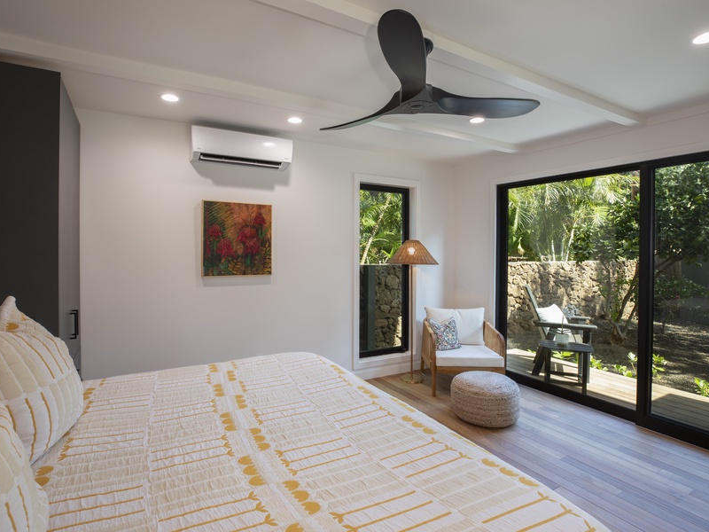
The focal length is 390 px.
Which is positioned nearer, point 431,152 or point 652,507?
point 652,507

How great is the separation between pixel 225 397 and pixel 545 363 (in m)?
3.51

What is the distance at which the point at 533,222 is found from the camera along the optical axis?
171 inches

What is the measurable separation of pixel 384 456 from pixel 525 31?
2092 millimetres

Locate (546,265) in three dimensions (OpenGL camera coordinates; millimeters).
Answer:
(2036, 4, -4201)

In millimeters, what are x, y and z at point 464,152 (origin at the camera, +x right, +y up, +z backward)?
(1214, 1258, -4336)

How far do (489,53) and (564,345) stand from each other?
304 centimetres

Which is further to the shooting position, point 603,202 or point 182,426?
point 603,202

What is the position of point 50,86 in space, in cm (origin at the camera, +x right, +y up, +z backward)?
(-166, 98, -207)

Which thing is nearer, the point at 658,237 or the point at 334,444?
the point at 334,444

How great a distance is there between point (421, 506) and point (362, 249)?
3512 millimetres

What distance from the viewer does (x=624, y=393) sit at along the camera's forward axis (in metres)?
3.59

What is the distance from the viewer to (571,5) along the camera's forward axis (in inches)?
69.8

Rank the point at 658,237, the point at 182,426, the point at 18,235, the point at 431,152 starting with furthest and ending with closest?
the point at 431,152 > the point at 658,237 > the point at 18,235 > the point at 182,426

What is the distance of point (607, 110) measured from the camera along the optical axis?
292 centimetres

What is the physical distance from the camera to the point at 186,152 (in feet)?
10.8

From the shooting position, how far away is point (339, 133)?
361cm

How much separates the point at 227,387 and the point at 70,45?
2035 millimetres

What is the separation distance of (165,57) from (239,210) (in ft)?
4.81

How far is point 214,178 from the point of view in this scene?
11.2 feet

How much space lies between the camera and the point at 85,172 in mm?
2892

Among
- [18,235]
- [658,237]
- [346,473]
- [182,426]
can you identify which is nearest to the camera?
[346,473]

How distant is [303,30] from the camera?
6.43 feet
